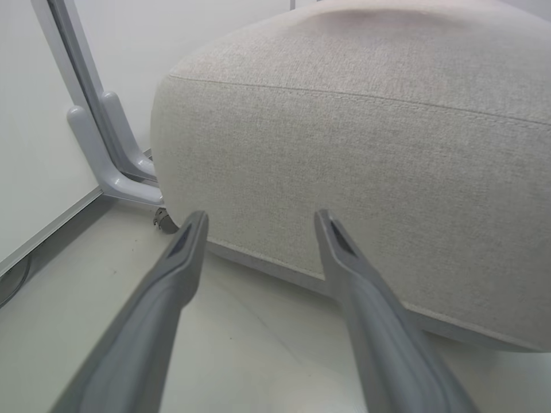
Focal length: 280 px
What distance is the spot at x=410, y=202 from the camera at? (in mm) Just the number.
245

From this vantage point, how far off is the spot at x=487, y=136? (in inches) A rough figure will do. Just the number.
8

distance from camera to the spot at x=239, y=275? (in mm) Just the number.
506

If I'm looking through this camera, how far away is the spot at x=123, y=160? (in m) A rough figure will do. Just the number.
0.62

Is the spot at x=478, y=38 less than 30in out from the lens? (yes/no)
yes

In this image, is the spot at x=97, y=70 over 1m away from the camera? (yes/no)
no

